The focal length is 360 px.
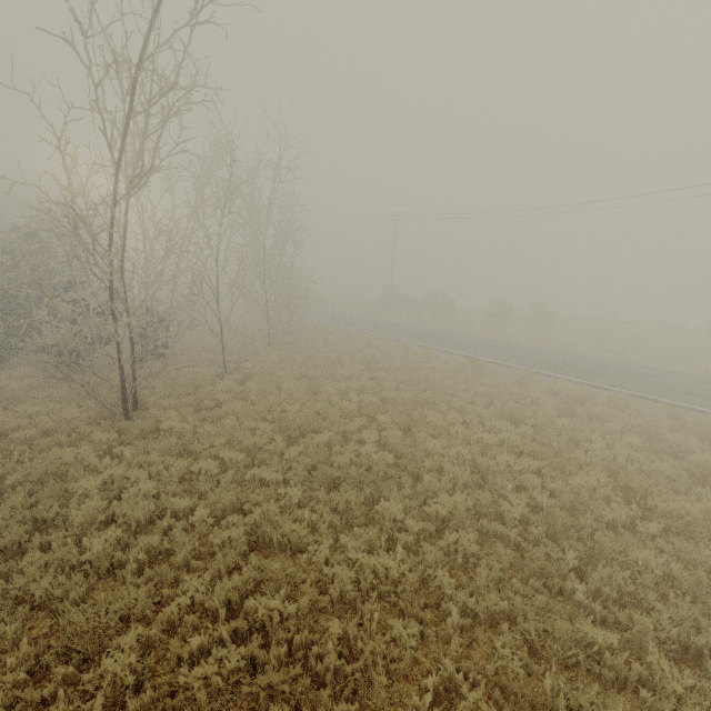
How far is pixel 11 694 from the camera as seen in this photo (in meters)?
3.92

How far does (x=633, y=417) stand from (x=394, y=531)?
1121 cm

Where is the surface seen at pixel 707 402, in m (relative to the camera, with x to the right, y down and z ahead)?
(13.80, 1.85, 13.95)

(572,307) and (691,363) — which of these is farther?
(572,307)

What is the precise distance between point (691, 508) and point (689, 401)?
9.80 metres

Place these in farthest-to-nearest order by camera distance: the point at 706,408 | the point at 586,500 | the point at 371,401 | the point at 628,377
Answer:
1. the point at 628,377
2. the point at 706,408
3. the point at 371,401
4. the point at 586,500

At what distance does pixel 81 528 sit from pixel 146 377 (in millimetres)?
10335

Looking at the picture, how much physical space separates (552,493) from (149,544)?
324 inches

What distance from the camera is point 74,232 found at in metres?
9.38

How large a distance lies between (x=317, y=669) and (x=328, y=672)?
17cm

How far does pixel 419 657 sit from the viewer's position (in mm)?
4672

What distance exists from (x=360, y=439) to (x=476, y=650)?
19.5 feet

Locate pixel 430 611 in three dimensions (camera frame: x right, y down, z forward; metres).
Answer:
(1.12, 3.83, 5.31)

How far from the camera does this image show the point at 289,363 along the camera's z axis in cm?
1788

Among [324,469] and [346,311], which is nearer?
[324,469]

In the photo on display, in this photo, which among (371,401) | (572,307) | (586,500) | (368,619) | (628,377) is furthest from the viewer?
(572,307)

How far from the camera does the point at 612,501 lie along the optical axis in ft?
24.9

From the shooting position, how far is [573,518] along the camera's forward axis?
7.24 metres

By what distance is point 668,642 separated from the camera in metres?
4.61

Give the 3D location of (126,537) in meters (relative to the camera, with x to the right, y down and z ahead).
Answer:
(-4.03, 3.19, 6.25)

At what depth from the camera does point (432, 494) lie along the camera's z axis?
25.5ft

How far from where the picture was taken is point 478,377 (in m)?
17.2

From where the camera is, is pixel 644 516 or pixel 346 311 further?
pixel 346 311
